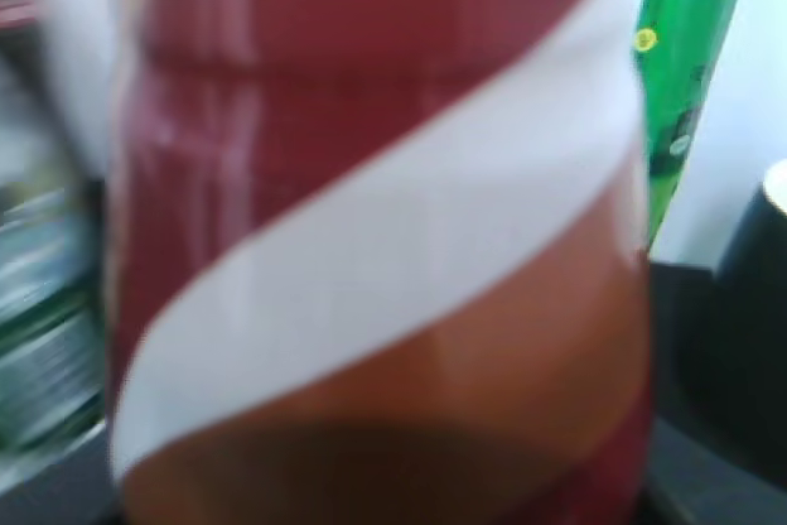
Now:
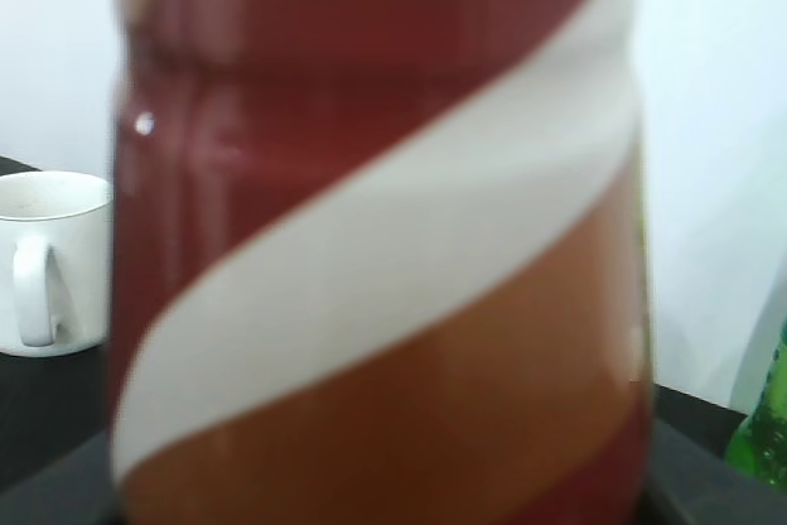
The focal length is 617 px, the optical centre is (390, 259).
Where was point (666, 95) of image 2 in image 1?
out of view
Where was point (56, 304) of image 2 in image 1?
out of view
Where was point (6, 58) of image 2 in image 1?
out of view
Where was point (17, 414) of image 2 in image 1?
out of view
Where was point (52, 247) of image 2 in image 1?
out of view
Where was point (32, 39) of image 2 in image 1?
out of view
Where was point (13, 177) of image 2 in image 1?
out of view
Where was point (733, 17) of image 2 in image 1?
out of view
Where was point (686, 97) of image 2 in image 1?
out of view
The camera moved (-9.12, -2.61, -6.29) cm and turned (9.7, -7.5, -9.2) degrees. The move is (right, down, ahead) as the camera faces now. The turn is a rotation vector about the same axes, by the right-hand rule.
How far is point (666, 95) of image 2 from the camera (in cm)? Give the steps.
Match in image 1: out of view, so can't triangulate
Depth ≈ 32.7 cm
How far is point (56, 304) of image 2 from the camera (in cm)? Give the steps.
Match in image 1: out of view, so can't triangulate
Depth ≈ 33.4 cm
